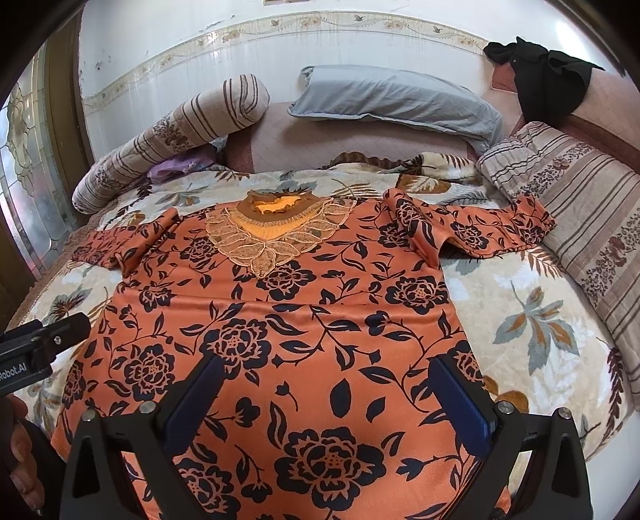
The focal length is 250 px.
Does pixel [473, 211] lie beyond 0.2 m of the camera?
yep
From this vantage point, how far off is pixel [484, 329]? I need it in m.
~0.240 m
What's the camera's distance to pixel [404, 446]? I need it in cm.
~15.5 cm
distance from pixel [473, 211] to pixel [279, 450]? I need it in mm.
~504 mm
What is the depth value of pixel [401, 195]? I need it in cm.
~37.4 cm
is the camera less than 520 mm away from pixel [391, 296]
yep
